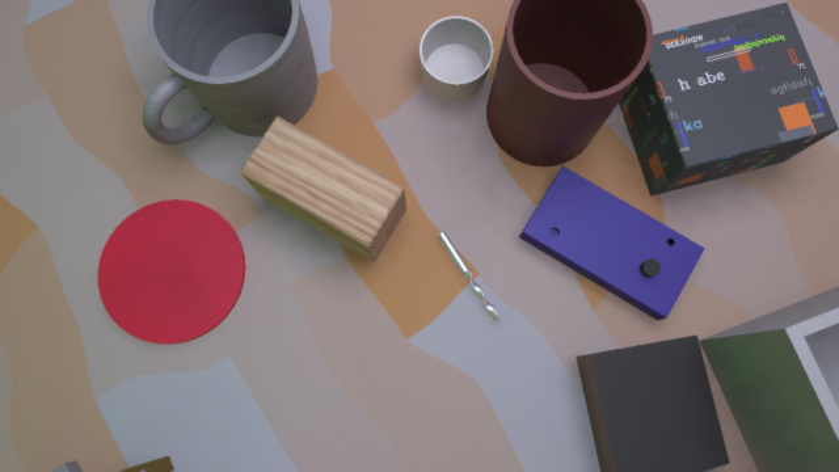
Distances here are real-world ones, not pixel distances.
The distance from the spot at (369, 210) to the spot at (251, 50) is 157 mm.
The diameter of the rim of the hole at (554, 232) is 6 mm.
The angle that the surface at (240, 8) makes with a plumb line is 3°.
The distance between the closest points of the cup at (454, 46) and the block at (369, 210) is 74 mm.
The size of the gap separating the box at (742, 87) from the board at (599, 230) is 18 mm.
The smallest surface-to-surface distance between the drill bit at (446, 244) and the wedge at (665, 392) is 50 mm.
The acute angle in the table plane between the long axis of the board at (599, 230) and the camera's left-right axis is 32°.
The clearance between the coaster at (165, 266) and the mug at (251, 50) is 36 mm.
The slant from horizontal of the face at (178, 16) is 89°.
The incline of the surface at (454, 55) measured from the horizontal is 0°.
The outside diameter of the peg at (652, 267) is 10 mm.
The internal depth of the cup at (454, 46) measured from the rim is 30 mm.
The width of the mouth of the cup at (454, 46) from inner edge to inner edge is 43 mm.
